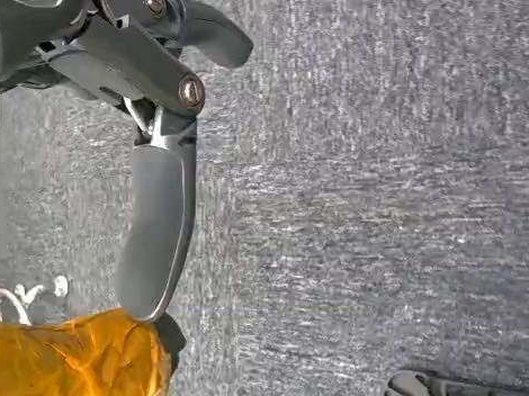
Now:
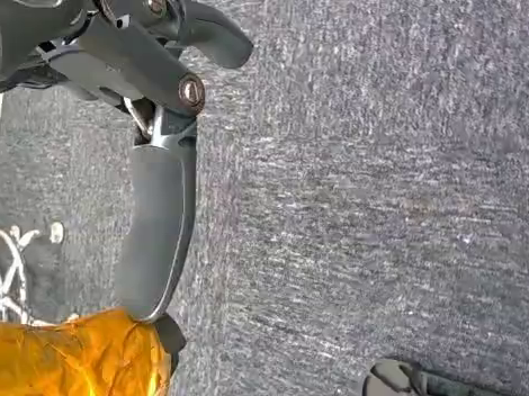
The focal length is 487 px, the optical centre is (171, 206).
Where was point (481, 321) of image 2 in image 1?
[489, 319]
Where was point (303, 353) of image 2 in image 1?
[319, 377]
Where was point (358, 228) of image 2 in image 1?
[354, 243]
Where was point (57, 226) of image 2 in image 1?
[61, 279]
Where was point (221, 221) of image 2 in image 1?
[220, 253]
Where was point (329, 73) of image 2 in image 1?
[305, 97]
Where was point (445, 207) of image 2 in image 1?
[435, 211]
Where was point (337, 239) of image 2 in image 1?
[335, 256]
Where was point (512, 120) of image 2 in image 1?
[485, 119]
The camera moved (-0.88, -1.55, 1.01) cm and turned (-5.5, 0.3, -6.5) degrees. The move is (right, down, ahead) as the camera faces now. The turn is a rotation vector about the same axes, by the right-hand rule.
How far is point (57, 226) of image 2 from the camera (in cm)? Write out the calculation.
In image 1: (61, 279)
Lens distortion: small
With the camera's turn undone = (61, 279) rotated by (5.5, -0.3, 6.5) degrees = (54, 219)
Disparity in y = 219 − 226 = -7 px, too small to triangulate
Depth by eye ≈ 111.4 cm
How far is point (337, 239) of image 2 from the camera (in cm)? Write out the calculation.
In image 1: (335, 256)
Lens distortion: small
With the camera's turn undone = (335, 256) rotated by (5.5, -0.3, 6.5) degrees = (327, 227)
Disparity in y = 227 − 239 = -12 px
Pixels from centre = 227 − 206 = 21 px
Depth = (focal length × move down − pixels from centre × move ahead) ÷ disparity = (487 × (-1.55) − 21 × 1.01) ÷ (-12) = (-754.85 − 21.21) ÷ (-12) = -776.06 ÷ (-12) = 64.7 cm
